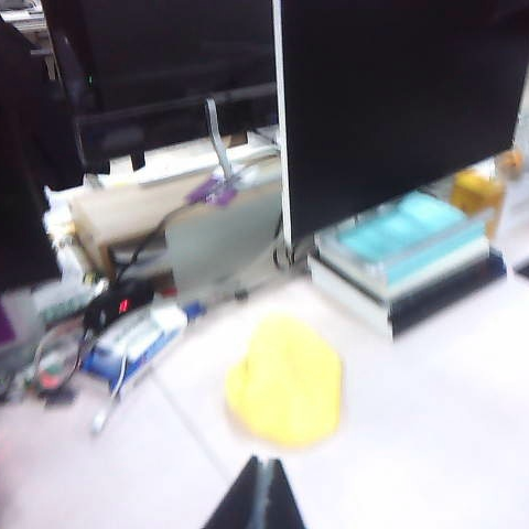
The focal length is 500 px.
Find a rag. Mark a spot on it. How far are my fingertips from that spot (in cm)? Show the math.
Where the fingertips would meet: at (264, 466), depth: about 9.5 cm
Rag: at (285, 384), depth: about 65.4 cm
Forward = object depth - fingertip depth = 65.4 - 9.5 = 55.9 cm
Right of the fingertips: about -2.7 cm
Down from the fingertips: about 11.7 cm
Total distance = sqrt(forward^2 + right^2 + down^2) = sqrt(55.9^2 + (-2.7)^2 + 11.7^2) = 57.2 cm
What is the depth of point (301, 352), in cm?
73.3
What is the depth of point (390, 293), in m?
0.789
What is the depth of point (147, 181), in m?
0.973
